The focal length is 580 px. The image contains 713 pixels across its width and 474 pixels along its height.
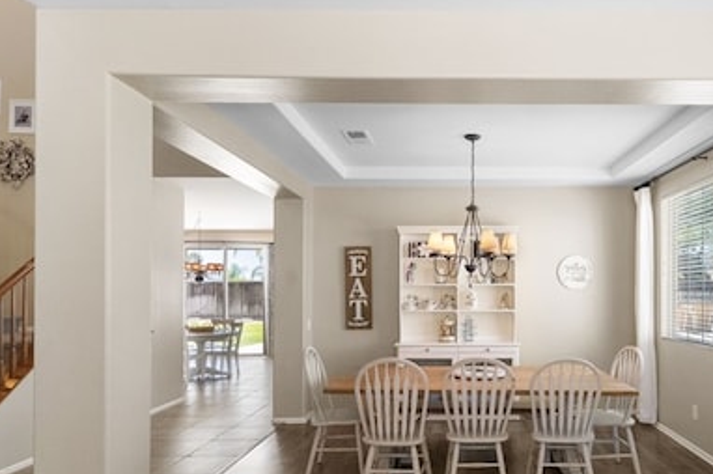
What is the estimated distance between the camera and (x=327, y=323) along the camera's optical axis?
653 cm

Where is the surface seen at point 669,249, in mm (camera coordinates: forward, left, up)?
(5435, -3128, -116)

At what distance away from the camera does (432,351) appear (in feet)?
19.7

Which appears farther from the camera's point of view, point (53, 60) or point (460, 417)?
point (460, 417)

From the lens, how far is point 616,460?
4266 mm

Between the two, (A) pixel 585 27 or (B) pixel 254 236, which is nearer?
(A) pixel 585 27

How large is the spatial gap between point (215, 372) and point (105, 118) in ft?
24.9

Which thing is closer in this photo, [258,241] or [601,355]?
[601,355]

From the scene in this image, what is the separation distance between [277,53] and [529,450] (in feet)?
12.2

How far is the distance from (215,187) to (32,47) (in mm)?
2404

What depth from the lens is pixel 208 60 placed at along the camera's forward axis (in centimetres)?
284

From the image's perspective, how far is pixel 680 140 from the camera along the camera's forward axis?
429 cm

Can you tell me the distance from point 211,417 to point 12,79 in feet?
12.8

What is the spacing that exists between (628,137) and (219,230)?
9.52 metres

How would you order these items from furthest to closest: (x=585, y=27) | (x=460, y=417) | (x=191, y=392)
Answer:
(x=191, y=392)
(x=460, y=417)
(x=585, y=27)

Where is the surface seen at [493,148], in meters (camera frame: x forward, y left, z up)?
(5.29, -1.27, 0.81)

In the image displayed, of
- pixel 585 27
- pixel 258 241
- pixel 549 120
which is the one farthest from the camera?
pixel 258 241

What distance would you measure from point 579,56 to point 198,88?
1.80 m

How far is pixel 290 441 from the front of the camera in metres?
5.36

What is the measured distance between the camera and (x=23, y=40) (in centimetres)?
629

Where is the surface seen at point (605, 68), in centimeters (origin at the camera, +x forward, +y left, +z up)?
(258, -114, 76)

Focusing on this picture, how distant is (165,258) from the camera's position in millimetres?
7550

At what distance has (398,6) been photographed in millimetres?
2711
